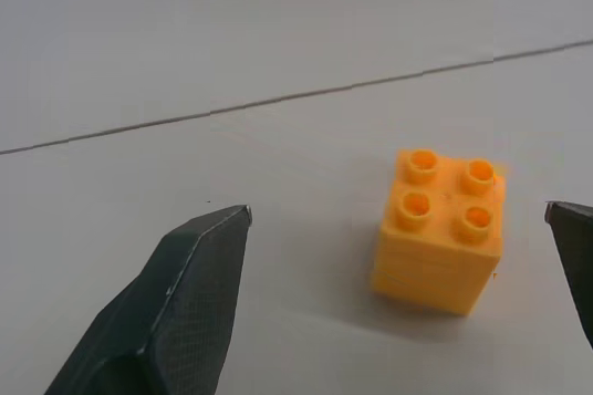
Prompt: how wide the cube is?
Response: 0.029 m

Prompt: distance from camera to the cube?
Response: 0.106 m

